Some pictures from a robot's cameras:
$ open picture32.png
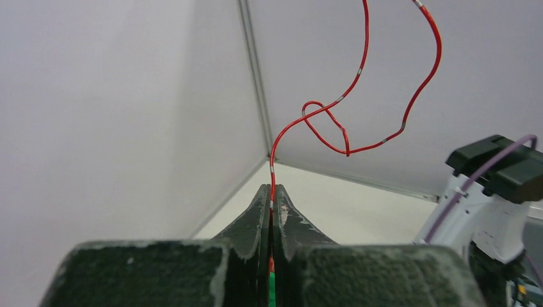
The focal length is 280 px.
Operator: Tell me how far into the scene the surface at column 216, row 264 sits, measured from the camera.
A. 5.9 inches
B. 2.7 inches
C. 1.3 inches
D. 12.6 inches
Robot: C
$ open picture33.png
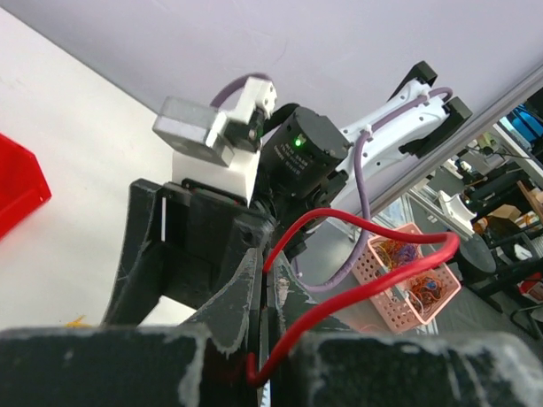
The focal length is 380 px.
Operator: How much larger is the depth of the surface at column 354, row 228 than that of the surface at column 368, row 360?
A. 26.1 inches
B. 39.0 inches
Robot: B
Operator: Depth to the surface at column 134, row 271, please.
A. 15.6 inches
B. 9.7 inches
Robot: B
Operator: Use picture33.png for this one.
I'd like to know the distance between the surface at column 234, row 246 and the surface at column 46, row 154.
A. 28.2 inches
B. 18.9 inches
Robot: B
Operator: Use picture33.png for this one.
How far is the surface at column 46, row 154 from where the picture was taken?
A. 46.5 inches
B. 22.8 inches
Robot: B
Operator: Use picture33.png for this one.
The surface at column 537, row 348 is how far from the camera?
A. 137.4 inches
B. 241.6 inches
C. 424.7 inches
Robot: A
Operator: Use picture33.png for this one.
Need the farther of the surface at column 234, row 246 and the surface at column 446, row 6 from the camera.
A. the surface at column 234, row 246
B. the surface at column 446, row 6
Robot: B
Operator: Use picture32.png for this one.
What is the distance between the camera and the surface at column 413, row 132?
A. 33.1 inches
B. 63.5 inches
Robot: A
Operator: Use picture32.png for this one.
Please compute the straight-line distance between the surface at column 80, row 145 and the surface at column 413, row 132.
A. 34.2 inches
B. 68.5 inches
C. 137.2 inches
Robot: A
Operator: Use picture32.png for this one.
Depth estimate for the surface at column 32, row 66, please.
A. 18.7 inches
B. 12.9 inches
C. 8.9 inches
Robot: A
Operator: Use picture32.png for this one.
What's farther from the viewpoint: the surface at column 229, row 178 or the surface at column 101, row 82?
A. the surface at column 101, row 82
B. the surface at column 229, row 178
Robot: B
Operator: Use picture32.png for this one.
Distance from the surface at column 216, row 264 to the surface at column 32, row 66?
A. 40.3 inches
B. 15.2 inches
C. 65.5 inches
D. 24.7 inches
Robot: D
